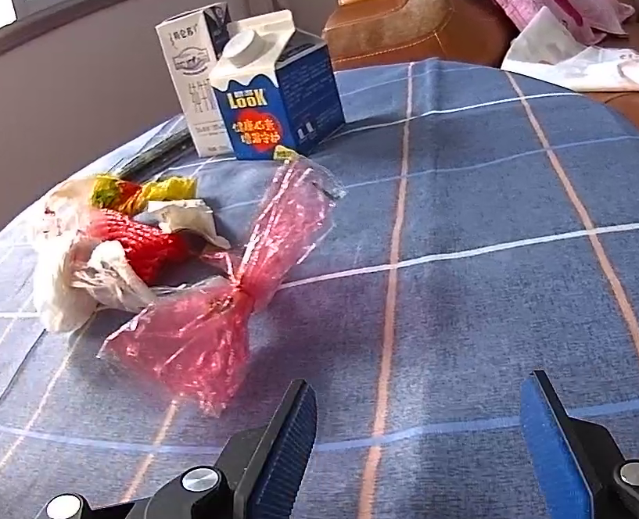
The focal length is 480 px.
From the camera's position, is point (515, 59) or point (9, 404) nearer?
point (9, 404)

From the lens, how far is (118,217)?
0.303 meters

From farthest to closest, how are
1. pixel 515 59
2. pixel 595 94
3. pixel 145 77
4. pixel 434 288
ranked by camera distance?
pixel 145 77
pixel 515 59
pixel 595 94
pixel 434 288

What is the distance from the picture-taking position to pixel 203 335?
18.1cm

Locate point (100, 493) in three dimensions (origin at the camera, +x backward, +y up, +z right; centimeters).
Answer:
(-15.7, -8.7, -8.8)

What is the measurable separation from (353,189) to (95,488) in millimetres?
219

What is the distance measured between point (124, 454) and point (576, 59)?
1.270 metres

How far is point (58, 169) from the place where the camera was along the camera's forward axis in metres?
1.473

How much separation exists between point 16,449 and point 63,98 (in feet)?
5.311

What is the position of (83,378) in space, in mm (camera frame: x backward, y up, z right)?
(-221, -59, -123)

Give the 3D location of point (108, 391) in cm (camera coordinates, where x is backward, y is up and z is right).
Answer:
(-20.8, -6.1, -10.2)

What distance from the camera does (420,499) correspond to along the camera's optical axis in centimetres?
11.9

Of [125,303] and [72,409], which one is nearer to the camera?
[72,409]

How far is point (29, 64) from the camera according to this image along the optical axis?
4.286 ft

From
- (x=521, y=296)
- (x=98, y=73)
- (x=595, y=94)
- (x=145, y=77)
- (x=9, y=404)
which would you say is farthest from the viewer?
(x=145, y=77)

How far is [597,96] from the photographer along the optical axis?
2.777 ft

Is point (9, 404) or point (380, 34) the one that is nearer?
point (9, 404)

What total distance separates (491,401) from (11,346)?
0.288 m

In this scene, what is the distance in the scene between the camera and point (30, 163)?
4.477ft

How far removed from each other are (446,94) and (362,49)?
0.827m

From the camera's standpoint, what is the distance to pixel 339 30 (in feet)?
3.734

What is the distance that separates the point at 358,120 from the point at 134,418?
0.291 meters

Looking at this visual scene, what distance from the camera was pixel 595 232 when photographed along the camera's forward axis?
18.5cm
